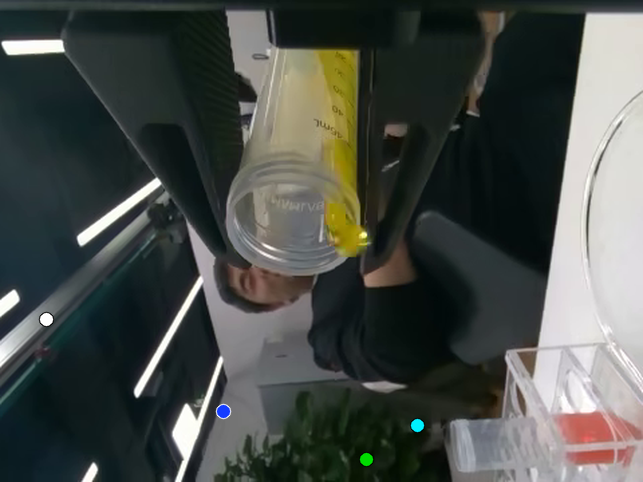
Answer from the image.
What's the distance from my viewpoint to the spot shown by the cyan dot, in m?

2.85 m

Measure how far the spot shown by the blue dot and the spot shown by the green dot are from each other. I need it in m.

1.75 m

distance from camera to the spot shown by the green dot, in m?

2.66 m

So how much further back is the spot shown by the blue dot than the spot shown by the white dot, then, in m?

0.55 m

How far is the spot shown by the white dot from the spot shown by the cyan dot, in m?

2.87 m

